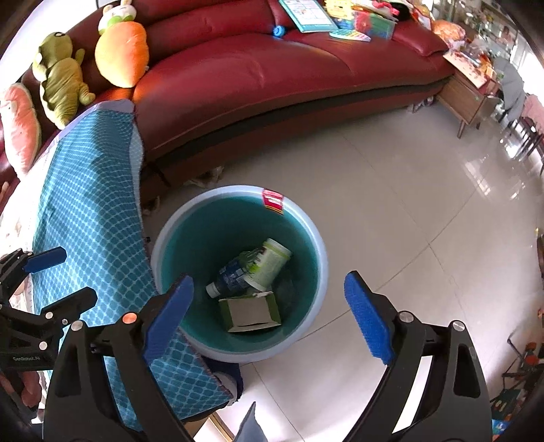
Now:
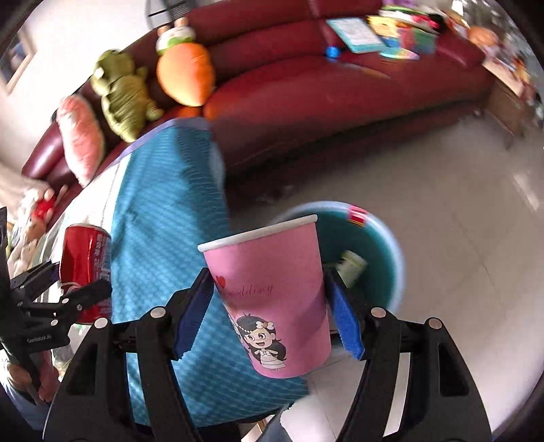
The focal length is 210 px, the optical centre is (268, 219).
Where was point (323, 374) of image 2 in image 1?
[267, 364]
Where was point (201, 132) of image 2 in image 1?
[124, 116]
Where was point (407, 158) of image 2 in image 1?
[348, 139]
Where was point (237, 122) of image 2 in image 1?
[161, 102]
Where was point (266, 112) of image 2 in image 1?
[192, 90]
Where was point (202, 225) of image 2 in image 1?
[103, 219]
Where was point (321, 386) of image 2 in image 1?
[267, 377]
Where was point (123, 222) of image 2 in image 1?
[43, 219]
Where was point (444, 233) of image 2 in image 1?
[386, 215]
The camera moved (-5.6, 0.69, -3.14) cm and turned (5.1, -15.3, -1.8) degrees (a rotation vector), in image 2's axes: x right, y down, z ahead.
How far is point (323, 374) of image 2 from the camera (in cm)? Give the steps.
Match in image 1: (267, 364)
Lens distortion: too large to triangulate
Depth by eye ~ 50.5 cm
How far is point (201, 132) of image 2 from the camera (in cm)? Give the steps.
Match in image 1: (124, 116)
Lens distortion: too large to triangulate
Depth by eye ~ 54.2 cm
